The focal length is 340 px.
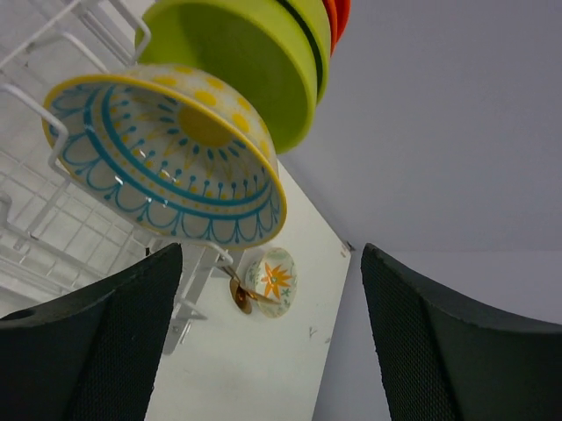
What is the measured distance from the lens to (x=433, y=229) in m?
0.80

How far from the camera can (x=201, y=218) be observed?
0.702 feet

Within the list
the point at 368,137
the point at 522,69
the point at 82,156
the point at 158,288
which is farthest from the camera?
the point at 368,137

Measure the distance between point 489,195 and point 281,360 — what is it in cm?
51.9

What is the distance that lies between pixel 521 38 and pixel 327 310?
2.132ft

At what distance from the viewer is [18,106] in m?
0.35

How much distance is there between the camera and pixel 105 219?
0.42m

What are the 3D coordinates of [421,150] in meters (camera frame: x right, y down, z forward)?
(0.241, -0.113, 0.612)

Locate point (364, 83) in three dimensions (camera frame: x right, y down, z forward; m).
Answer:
(0.122, -0.202, 0.532)

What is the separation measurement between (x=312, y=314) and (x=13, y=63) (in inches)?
26.38

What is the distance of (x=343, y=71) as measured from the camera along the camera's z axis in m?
0.53

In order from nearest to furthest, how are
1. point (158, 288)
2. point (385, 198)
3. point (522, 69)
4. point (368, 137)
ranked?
point (158, 288) → point (522, 69) → point (368, 137) → point (385, 198)

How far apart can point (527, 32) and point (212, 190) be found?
0.44m

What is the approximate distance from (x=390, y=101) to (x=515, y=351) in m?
0.55

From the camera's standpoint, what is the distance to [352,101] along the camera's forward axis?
566 millimetres

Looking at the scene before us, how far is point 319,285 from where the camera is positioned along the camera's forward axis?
0.81 m

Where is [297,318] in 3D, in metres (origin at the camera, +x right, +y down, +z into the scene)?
(0.023, 0.226, 0.731)

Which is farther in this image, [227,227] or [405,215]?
[405,215]

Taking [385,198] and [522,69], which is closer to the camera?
[522,69]

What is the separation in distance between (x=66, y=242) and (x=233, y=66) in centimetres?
29.2

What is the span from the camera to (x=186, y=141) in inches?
8.16

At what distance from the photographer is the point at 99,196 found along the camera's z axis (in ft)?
0.63

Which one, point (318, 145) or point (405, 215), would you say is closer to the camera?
point (318, 145)
